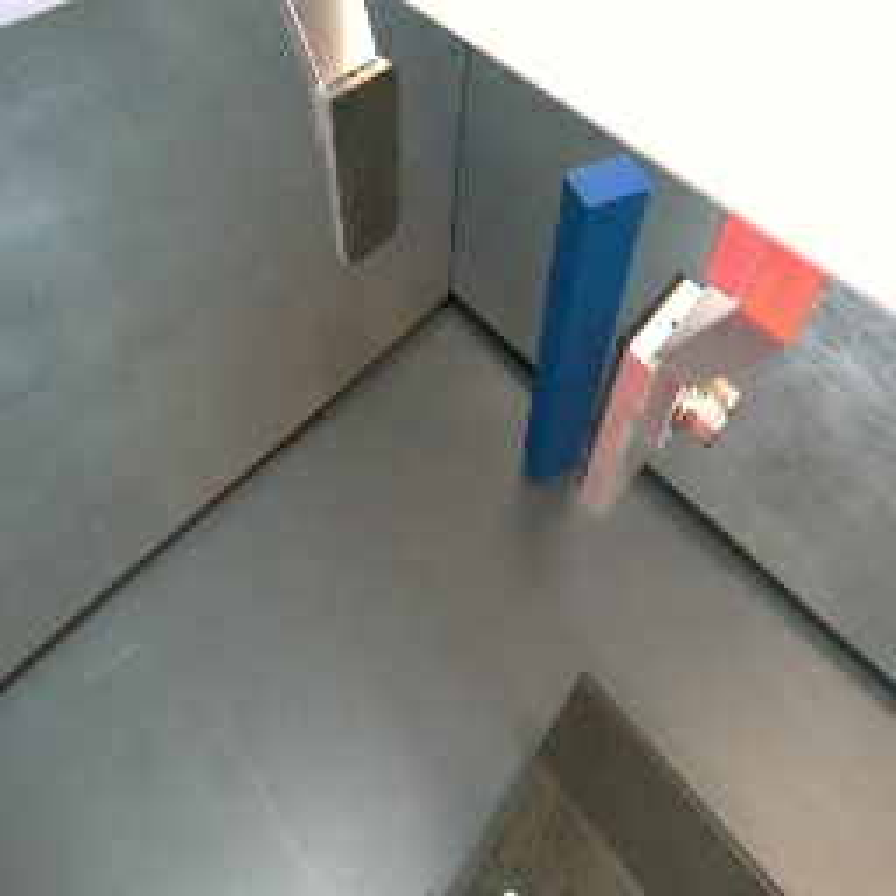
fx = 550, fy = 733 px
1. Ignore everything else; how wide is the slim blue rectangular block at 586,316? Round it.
4 cm
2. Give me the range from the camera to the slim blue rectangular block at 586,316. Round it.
26 cm
